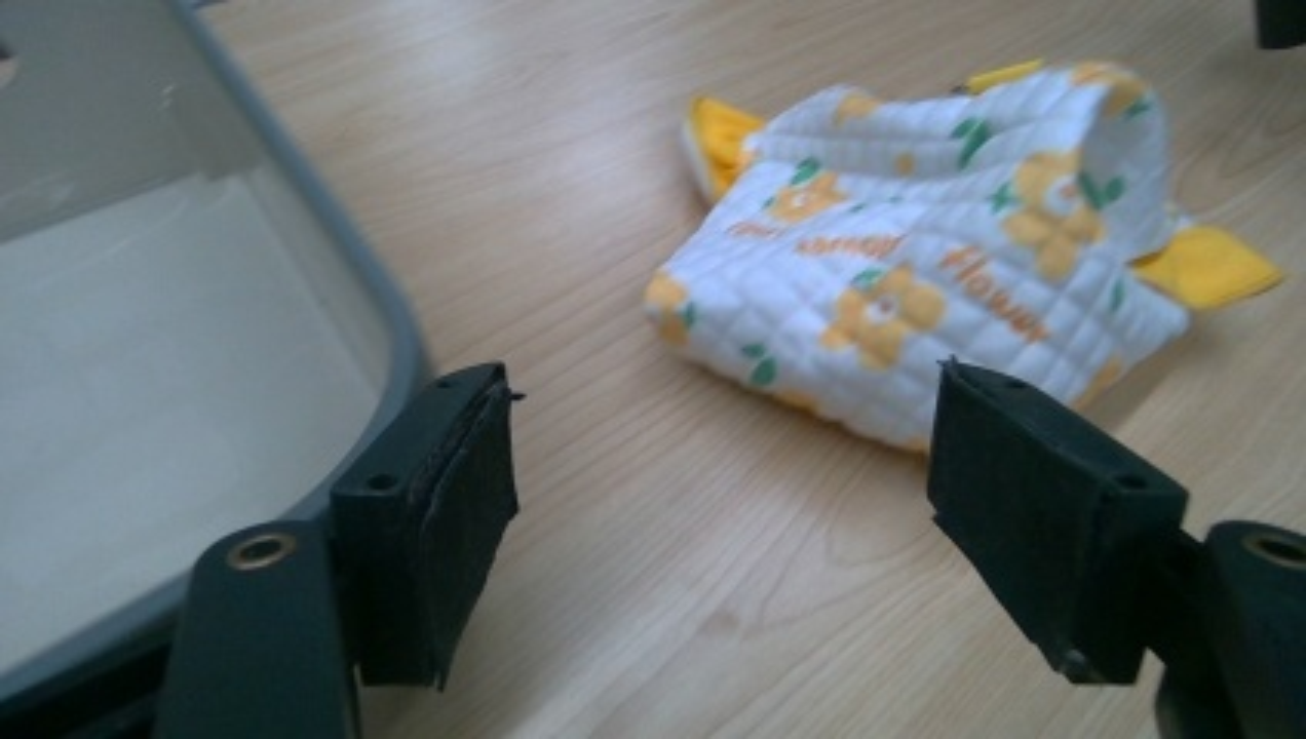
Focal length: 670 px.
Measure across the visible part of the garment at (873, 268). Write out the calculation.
Physical size: about 19.5 cm
Edges: (643, 292), (1219, 233)
Apparent size = sqrt((1219 - 643)^2 + (292 - 233)^2) = 579 px
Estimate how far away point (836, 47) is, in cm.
35.8
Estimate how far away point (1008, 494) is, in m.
0.083
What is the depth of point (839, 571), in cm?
17.9
